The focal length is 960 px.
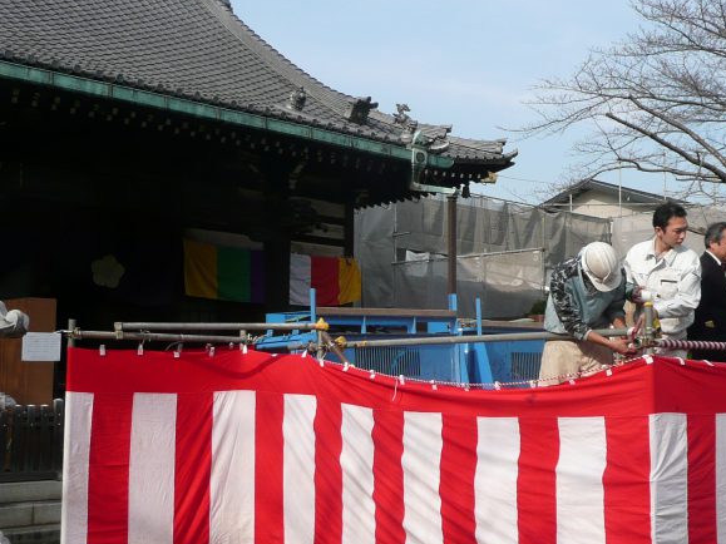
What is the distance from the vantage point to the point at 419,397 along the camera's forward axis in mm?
5745

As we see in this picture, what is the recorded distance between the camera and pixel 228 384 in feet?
22.8

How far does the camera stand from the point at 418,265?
2135 cm

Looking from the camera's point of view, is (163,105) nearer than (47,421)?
No

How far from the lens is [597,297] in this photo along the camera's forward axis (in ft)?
17.5

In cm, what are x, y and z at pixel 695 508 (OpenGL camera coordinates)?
(167, -119, -469)

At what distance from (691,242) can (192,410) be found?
1783 cm

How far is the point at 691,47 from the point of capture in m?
10.3

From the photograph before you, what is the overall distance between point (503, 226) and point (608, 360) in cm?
1714

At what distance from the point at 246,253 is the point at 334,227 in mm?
1771

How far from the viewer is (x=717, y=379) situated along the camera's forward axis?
4.95m

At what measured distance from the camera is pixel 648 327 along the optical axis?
189 inches

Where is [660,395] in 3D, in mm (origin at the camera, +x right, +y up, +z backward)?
(1450, -603, -4564)

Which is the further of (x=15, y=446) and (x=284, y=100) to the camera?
(x=284, y=100)

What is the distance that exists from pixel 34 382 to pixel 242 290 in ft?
13.8

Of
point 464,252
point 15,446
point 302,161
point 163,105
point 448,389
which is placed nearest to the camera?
point 448,389

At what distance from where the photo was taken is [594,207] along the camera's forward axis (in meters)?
27.2

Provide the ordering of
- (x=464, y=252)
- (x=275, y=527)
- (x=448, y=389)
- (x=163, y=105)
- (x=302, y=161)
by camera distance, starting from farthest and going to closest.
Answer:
(x=464, y=252) > (x=302, y=161) > (x=163, y=105) > (x=275, y=527) > (x=448, y=389)

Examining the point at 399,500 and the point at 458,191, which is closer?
the point at 399,500

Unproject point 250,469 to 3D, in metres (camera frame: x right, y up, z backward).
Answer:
(-0.79, -1.40, -6.88)

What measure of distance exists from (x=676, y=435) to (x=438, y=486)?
1.55m

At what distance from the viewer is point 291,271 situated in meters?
14.3

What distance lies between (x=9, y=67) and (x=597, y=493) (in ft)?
24.9
